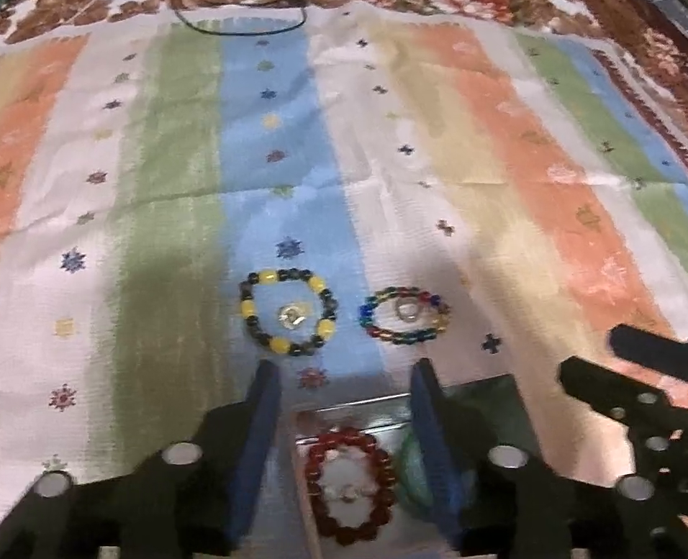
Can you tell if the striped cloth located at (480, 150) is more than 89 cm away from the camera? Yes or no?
No
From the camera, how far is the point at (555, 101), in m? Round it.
0.58 m
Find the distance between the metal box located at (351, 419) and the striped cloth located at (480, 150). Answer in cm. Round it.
35 cm
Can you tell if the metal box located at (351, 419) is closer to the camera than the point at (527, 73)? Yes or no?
Yes
